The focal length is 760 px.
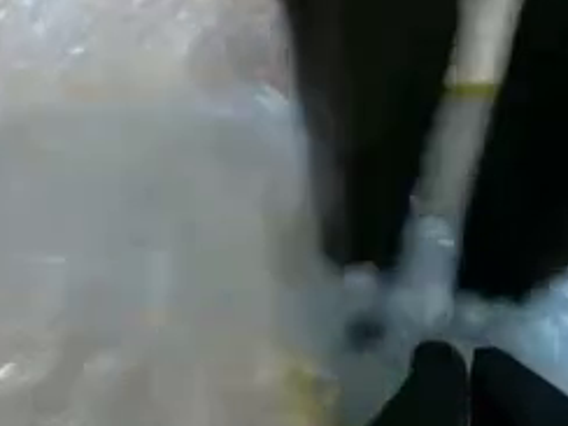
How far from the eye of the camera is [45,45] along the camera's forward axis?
217 millimetres

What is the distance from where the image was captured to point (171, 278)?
0.608 ft

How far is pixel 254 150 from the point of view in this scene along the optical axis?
204mm

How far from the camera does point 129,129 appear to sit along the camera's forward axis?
205 millimetres

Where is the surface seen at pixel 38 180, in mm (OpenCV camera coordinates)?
(-58, -7, 196)

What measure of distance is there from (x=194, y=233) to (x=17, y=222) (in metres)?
0.04

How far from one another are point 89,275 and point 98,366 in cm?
2.2

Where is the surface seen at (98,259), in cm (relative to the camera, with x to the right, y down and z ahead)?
(-4.2, 1.1, 18.7)

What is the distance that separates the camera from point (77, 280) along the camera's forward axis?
18.4 centimetres

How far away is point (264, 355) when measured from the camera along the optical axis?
0.580 feet

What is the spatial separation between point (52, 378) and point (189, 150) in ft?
0.21

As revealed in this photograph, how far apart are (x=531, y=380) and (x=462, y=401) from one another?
0.43 inches

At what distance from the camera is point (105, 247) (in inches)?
7.41

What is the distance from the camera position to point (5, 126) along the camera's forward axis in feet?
0.67

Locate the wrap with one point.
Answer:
(417,303)
